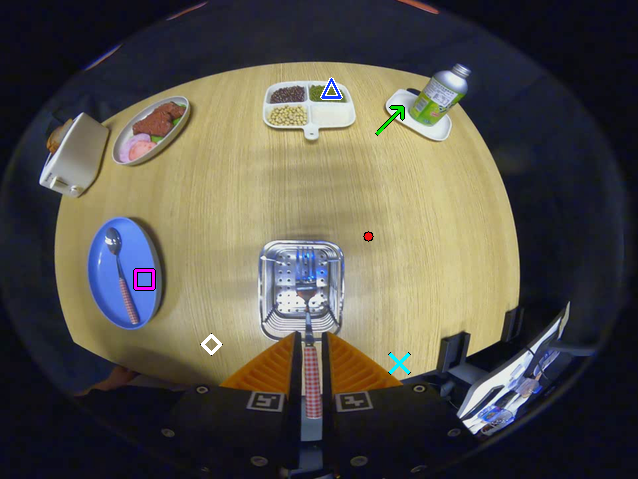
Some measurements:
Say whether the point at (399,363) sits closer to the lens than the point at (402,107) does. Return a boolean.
true
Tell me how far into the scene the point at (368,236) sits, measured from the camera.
11.1 in
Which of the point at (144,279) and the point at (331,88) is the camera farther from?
the point at (331,88)
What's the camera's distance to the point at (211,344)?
10.0 in
